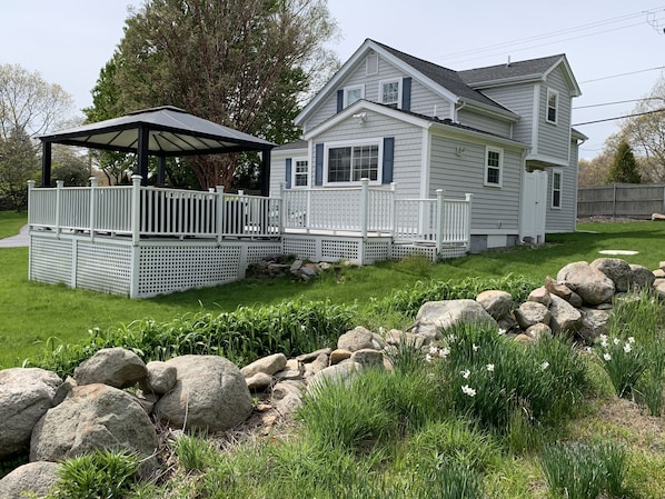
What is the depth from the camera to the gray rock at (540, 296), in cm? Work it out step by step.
Opposite edges: (527, 297), (550, 297)
Real span parallel to the image plane ≈ 24.1 cm
Span in the image = 550 - 527 = 23 px
Focal length ≈ 580 px
Distance from the camera = focal length × real span / span in the image = 580 × 24.1 / 23 = 607.7 cm
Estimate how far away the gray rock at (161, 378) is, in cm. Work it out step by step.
Opposite edges: (141, 381), (177, 380)
Real span parallel to the image plane ≈ 21.3 cm
Span in the image = √((177 - 141)² + (381 - 380)²) = 36 px
Distance from the camera = focal length × real span / span in the image = 580 × 21.3 / 36 = 343.2 cm
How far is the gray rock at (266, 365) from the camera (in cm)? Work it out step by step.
Opposite edges: (242, 374), (287, 359)
Real span parallel to the image plane ≈ 35.0 cm
Span in the image = √((287 - 242)² + (374 - 359)²) = 47 px
Distance from the camera = focal length × real span / span in the image = 580 × 35.0 / 47 = 431.9 cm
